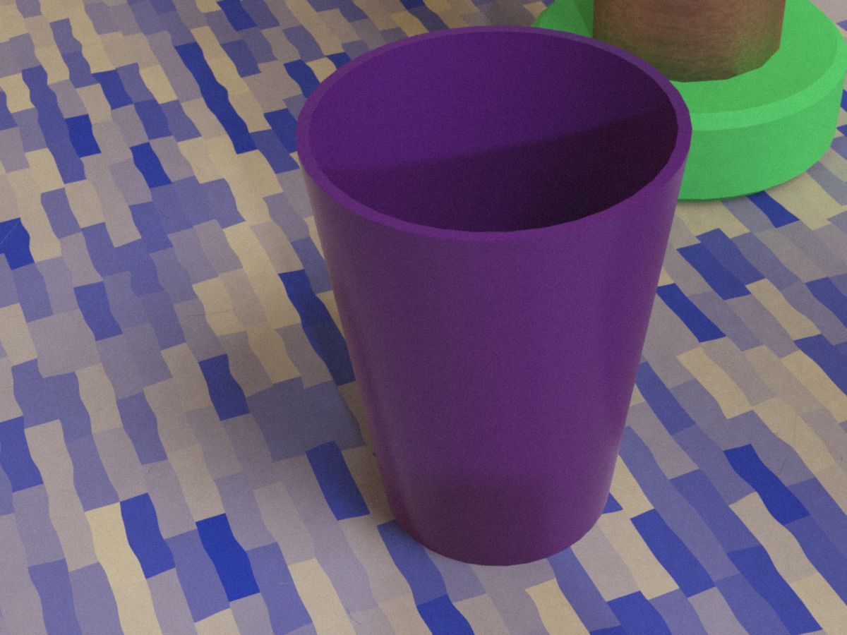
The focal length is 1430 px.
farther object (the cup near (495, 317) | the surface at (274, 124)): surface at (274, 124)
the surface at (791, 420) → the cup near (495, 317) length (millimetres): 139
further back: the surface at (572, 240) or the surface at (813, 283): surface at (813, 283)
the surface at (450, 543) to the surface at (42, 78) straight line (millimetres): 296
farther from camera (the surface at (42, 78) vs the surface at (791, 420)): surface at (42, 78)
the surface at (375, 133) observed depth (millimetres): 347
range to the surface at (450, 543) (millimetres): 361
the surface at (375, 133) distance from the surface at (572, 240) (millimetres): 81
